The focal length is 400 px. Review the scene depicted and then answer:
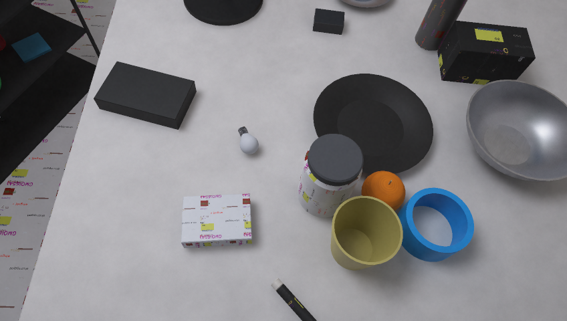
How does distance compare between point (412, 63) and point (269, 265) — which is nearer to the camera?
point (269, 265)

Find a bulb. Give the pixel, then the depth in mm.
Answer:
(247,142), 602 mm

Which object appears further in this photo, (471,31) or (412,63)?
(412,63)

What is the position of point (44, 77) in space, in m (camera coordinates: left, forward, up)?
(0.993, 1.652, 0.343)

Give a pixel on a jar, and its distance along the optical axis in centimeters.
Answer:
(329, 174), 48.0 centimeters

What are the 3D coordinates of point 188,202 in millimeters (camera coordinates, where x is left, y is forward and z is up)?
(131, 551, -59)

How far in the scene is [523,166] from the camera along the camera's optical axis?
64.0 centimetres

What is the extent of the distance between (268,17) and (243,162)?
0.320 meters

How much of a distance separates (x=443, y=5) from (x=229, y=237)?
0.514 metres

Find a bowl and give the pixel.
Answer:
(519, 130)

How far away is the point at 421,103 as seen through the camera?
0.667 meters

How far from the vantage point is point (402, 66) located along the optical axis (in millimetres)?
732

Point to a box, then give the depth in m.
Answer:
(216, 221), 0.541 m

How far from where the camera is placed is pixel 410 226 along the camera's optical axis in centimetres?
53.4

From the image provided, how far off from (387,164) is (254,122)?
223 mm

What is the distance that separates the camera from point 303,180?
1.737 ft

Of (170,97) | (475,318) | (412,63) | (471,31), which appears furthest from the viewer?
(412,63)

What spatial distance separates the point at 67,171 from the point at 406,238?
501 millimetres

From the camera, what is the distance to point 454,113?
68.9 cm

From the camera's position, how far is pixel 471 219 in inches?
21.42

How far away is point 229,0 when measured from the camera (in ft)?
2.512
